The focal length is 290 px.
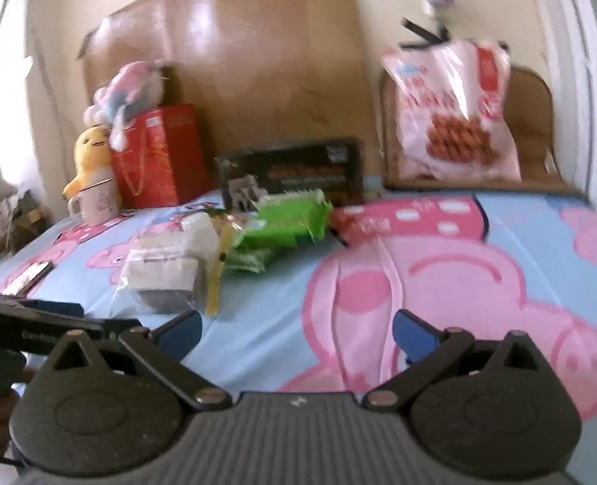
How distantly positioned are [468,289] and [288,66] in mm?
481

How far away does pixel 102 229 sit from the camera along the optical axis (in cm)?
45.9

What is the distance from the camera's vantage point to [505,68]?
0.318 m

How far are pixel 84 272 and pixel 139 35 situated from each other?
1.908 ft

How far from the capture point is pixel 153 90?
1.592 ft

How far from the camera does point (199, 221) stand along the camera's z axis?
0.249 metres

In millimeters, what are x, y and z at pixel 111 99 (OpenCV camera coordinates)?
(-374, -287, 441)

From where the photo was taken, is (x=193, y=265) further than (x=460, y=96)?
No

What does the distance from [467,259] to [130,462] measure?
244 mm

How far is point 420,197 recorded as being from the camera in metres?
0.357

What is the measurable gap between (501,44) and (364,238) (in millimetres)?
491

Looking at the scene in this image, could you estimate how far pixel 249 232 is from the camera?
24.2 centimetres

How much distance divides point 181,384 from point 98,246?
427 mm

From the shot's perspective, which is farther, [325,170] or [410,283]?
[325,170]

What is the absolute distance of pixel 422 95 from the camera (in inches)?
15.04

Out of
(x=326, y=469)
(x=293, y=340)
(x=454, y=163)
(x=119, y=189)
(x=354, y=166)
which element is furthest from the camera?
(x=119, y=189)

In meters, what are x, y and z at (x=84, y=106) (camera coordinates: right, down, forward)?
(-0.632, -0.404, 0.612)

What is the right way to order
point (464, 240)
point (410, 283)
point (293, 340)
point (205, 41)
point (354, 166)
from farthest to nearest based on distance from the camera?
point (205, 41), point (354, 166), point (464, 240), point (410, 283), point (293, 340)

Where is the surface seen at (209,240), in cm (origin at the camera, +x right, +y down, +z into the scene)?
(-7.5, -0.2, 23.6)

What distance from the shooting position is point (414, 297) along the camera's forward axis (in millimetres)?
185

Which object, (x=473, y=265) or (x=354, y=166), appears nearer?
(x=473, y=265)

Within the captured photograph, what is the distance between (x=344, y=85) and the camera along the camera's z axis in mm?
464

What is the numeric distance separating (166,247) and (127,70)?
49.1 centimetres
